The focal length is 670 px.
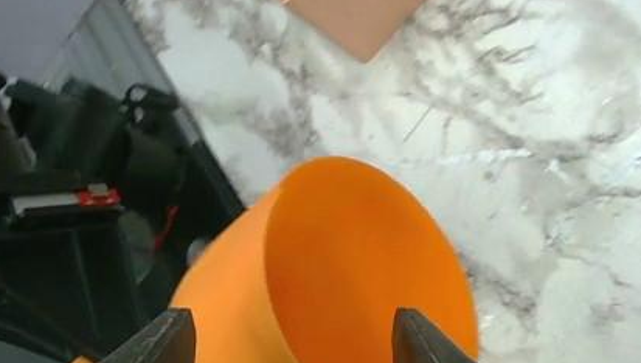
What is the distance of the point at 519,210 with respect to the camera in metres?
0.378

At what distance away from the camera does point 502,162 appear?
1.294 feet

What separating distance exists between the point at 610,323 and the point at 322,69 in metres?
0.276

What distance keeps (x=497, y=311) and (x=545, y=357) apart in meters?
0.037

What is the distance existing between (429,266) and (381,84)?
265mm

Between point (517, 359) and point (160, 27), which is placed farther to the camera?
point (160, 27)

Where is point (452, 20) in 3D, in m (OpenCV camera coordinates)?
(0.086, -0.103, 0.447)

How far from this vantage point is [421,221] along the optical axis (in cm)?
21.9

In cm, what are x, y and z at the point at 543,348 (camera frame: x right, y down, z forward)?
(11.7, 8.7, 34.6)

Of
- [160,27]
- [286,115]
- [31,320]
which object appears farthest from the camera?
[160,27]

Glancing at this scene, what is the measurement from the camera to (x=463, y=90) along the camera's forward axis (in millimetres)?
426

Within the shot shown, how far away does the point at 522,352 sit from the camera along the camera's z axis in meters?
0.352

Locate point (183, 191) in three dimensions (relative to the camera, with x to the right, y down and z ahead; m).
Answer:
(-0.113, 0.009, 0.558)

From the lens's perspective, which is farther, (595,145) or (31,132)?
(31,132)

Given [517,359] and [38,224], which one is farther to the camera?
[517,359]

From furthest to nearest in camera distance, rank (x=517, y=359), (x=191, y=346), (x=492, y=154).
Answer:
(x=492, y=154) → (x=517, y=359) → (x=191, y=346)

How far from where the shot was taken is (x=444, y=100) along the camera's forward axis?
0.433 metres

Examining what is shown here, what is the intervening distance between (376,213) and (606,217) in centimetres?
18.3

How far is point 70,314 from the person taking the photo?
0.959 feet

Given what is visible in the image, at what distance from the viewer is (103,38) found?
726 millimetres

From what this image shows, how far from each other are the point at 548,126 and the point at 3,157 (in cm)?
28.4

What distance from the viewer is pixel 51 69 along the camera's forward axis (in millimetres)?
779

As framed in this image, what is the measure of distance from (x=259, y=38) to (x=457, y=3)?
181 millimetres
